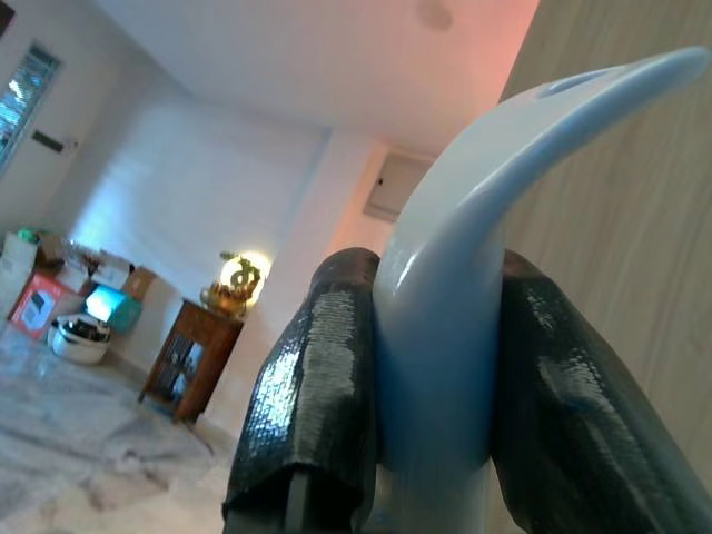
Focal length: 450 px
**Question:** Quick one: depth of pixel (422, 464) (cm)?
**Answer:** approx. 7.0 cm

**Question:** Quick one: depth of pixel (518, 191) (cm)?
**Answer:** approx. 6.0 cm

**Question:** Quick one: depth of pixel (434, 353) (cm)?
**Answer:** approx. 6.5 cm

